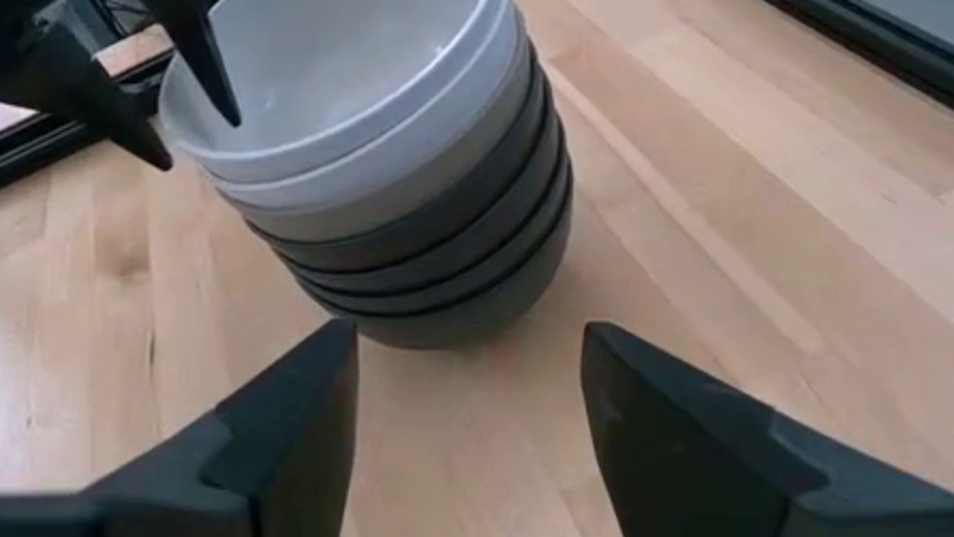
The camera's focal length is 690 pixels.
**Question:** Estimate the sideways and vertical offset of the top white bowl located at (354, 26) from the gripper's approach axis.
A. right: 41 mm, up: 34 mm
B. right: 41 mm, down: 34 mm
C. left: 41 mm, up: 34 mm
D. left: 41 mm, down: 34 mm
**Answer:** C

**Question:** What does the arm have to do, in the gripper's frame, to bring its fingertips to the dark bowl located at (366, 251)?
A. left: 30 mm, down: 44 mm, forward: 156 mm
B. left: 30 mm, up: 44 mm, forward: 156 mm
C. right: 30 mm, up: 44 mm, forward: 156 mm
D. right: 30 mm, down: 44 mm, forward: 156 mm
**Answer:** A

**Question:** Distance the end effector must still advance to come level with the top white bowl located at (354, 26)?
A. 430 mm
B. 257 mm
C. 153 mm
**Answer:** B

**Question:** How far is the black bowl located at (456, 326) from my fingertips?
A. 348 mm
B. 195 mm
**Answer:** B

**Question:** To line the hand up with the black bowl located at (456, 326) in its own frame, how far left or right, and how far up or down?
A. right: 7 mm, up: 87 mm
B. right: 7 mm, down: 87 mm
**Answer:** B

